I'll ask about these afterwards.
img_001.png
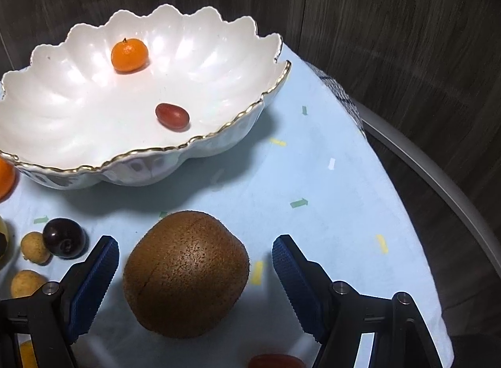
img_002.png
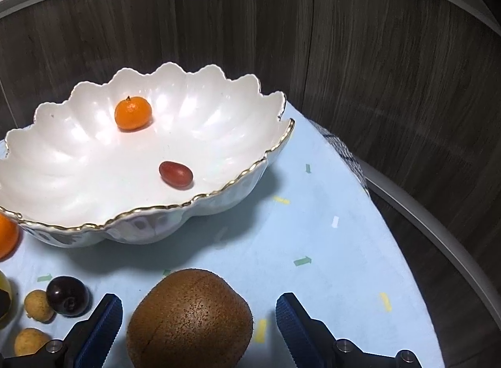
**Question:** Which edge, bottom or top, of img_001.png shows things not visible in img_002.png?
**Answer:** Bottom.

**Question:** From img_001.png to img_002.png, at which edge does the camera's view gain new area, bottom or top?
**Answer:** Top.

